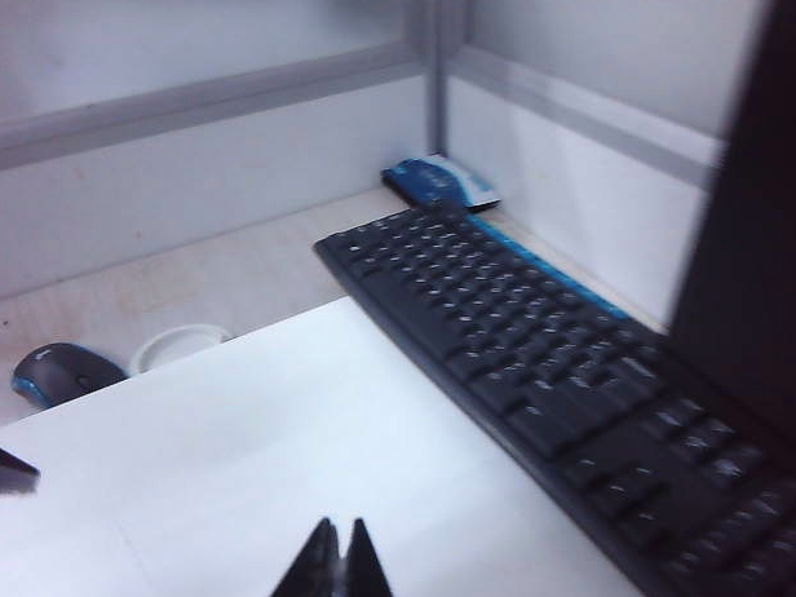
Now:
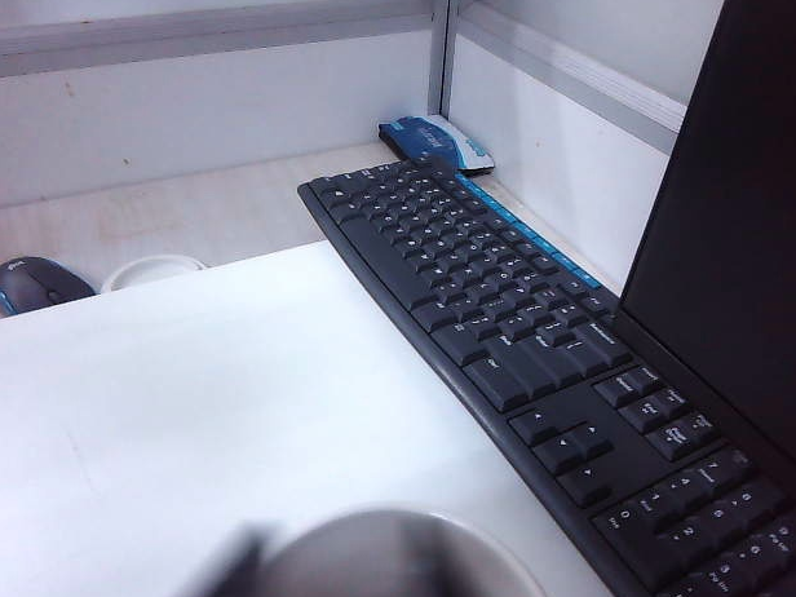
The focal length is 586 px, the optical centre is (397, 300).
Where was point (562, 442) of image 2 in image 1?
[616, 488]
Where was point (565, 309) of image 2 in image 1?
[597, 345]
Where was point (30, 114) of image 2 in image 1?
[43, 200]
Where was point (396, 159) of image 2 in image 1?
[403, 205]
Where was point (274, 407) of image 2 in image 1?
[320, 477]
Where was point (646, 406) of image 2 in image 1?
[694, 439]
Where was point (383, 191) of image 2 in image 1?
[397, 242]
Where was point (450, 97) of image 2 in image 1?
[448, 136]
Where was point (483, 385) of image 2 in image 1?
[528, 434]
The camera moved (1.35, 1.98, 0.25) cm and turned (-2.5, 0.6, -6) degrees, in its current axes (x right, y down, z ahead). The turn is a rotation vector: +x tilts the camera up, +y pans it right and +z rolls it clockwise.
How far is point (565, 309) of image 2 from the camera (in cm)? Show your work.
Match in image 1: (597, 345)
Lens distortion: small
Corrected for the turn = (597, 345) rotated by (2.5, -0.6, 6) degrees = (585, 339)
Shift in y = 339 − 309 = 30 px
Pixels from centre = 339 − 300 = 39 px
Depth = (focal length × move down − pixels from centre × move ahead) / shift = (586 × 1.98 − 39 × 0.25) / 30 = (1160.28 − 9.75) / 30 = 1150.53 / 30 = 38.4 cm
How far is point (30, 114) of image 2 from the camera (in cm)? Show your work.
Match in image 1: (43, 200)
Lens distortion: small
Corrected for the turn = (43, 200) rotated by (2.5, -0.6, 6) degrees = (45, 135)
Shift in y = 135 − 114 = 21 px
Pixels from centre = 135 − 300 = -165 px
Depth = (focal length × move down − pixels from centre × move ahead) / shift = (586 × 1.98 − (-165) × 0.25) / 21 = (1160.28 − (-41.25)) / 21 = 1201.53 / 21 = 57.2 cm
